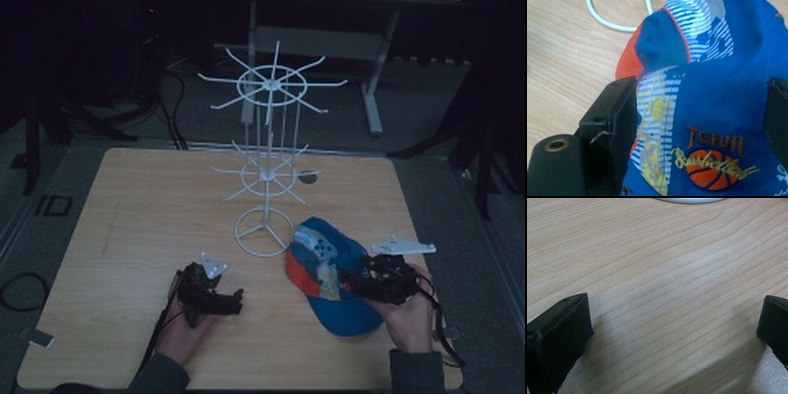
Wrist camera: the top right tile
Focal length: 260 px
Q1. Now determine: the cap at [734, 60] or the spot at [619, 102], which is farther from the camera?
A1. cap at [734, 60]

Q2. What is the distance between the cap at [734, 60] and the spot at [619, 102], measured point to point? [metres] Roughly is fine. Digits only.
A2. 0.07

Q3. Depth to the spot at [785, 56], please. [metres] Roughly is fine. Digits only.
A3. 0.12

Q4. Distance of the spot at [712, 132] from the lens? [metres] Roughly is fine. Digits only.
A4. 0.13

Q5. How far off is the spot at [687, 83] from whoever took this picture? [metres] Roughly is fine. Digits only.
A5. 0.14

